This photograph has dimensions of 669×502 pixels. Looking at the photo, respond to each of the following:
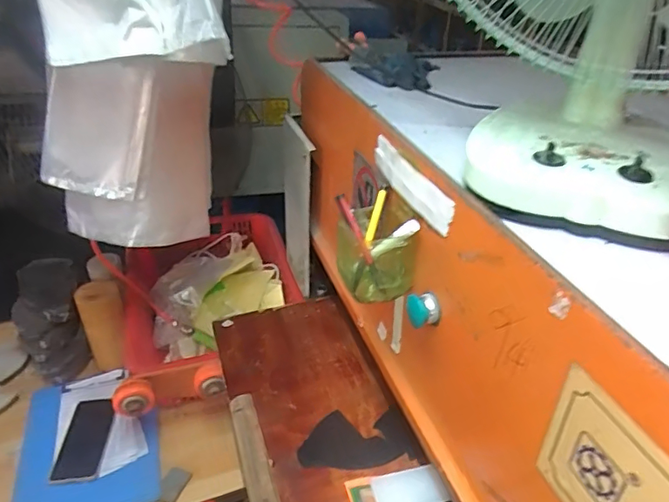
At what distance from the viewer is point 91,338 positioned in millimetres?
1147

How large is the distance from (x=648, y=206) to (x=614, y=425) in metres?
0.18

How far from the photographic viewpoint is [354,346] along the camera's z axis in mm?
906

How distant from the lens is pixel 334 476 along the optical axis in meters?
0.70

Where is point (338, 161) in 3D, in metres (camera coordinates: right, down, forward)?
(0.008, -0.148, 0.864)

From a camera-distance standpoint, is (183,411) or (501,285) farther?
(183,411)

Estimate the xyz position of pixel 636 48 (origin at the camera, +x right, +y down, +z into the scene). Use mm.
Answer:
(287, -193, 474)

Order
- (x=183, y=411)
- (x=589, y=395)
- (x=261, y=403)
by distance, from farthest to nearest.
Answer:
(x=183, y=411)
(x=261, y=403)
(x=589, y=395)

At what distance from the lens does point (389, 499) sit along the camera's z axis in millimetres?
642

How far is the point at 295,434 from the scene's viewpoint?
76.0cm

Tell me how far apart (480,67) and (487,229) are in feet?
1.69

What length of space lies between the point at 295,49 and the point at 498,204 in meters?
0.95

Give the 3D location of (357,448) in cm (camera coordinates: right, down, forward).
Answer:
(3.4, 28.0, 73.9)

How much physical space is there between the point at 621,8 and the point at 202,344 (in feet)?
3.24

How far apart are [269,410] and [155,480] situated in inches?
11.77

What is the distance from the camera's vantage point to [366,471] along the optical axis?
70.4cm

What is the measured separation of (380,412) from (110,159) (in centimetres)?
53.1

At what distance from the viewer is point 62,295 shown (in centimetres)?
111.0

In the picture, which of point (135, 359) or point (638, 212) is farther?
point (135, 359)

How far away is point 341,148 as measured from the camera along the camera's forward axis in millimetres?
835

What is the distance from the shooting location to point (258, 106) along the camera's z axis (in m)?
1.42

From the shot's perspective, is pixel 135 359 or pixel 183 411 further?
pixel 135 359

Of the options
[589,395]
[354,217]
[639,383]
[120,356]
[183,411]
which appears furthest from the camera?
[120,356]
